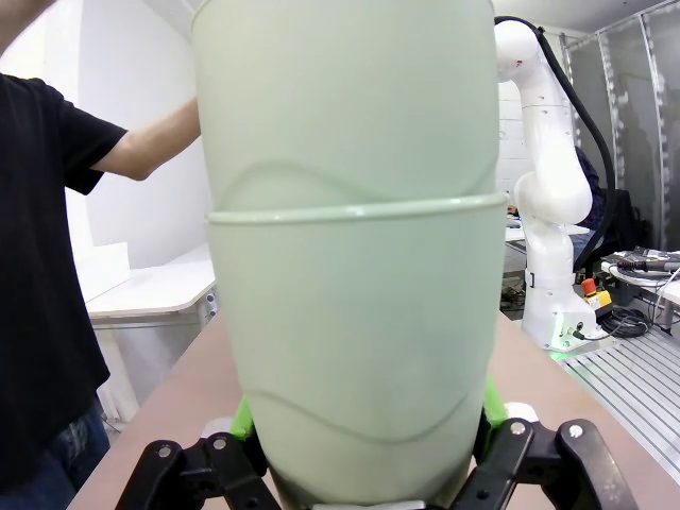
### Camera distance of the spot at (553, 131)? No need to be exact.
It's about 68 cm away.

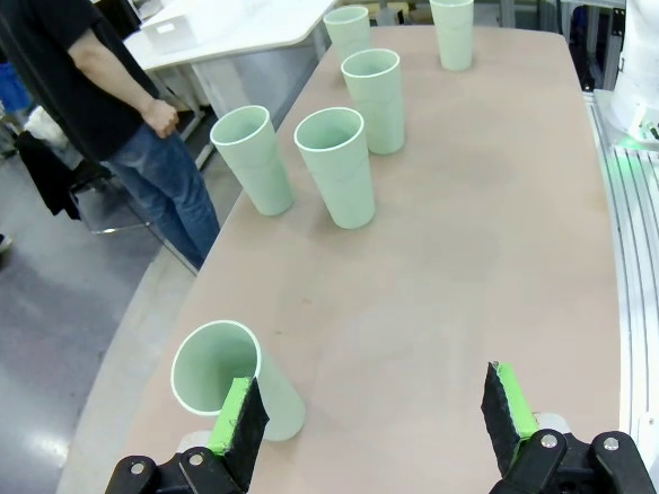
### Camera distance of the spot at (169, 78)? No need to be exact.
It's about 259 cm away.

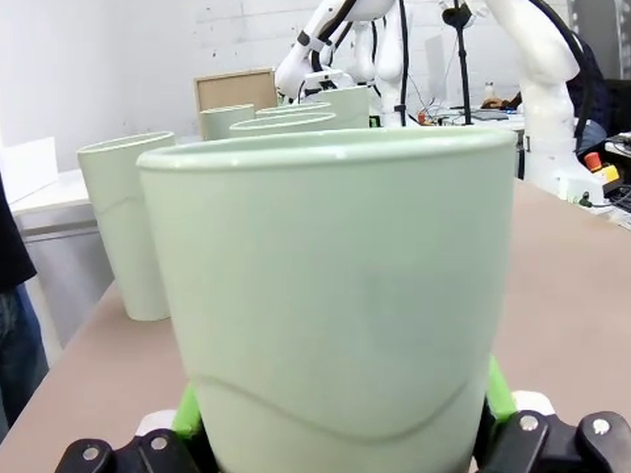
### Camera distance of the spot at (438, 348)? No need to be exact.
It's about 8 cm away.

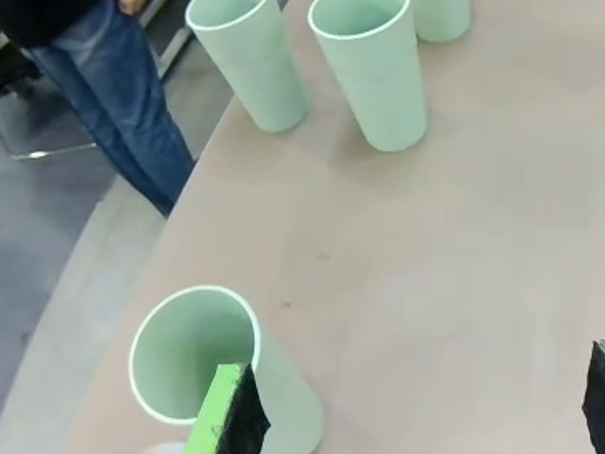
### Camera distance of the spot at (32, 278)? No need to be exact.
It's about 203 cm away.

